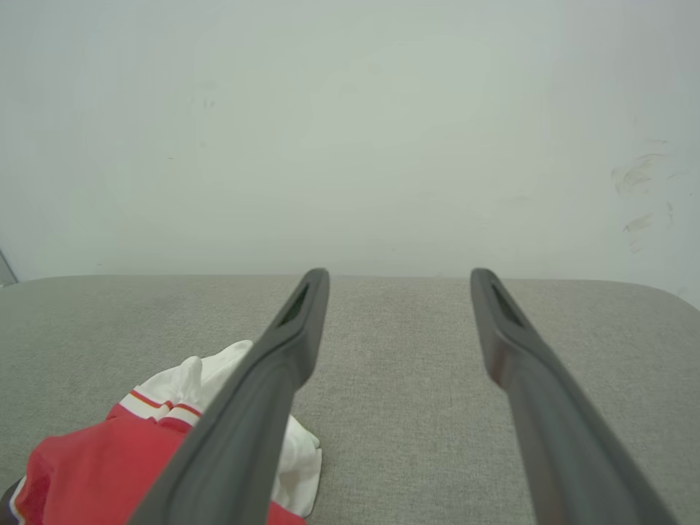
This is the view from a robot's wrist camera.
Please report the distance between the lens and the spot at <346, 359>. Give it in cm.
35.4 cm.
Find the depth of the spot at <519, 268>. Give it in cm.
Close to 64.5 cm.
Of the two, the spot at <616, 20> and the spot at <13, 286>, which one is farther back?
My answer is the spot at <13, 286>.
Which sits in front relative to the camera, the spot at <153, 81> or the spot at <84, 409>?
The spot at <84, 409> is closer.
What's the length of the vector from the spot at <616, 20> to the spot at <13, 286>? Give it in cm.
Roughly 106.1 cm.
